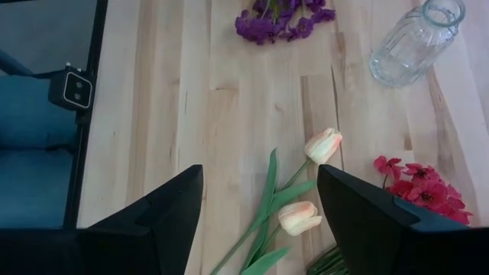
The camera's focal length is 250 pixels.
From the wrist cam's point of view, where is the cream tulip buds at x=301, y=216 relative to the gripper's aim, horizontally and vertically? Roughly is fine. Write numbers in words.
Right five centimetres; down thirteen centimetres.

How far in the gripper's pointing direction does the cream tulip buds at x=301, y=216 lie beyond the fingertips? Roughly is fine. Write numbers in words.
Thirteen centimetres.

